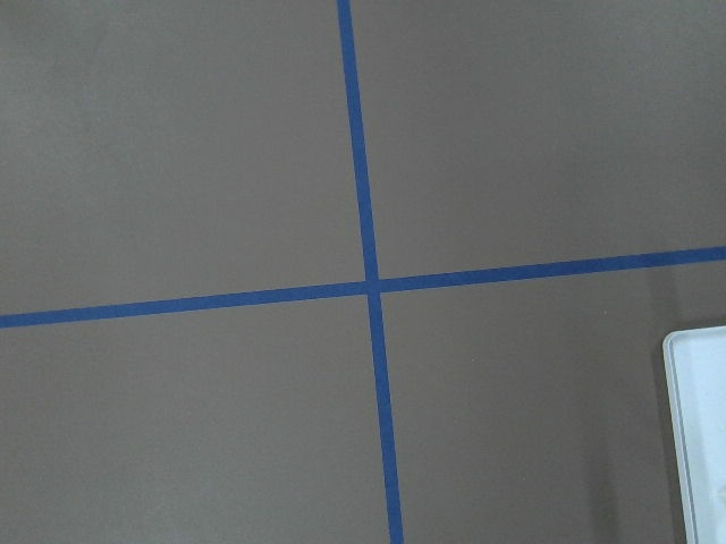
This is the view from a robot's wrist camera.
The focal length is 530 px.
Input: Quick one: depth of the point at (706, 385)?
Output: About 378 millimeters
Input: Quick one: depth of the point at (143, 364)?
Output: About 406 millimeters
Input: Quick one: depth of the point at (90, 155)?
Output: About 415 millimeters
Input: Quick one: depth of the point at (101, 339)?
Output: About 408 millimeters
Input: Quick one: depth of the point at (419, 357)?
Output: About 393 millimeters
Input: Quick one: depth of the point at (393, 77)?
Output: About 402 millimeters
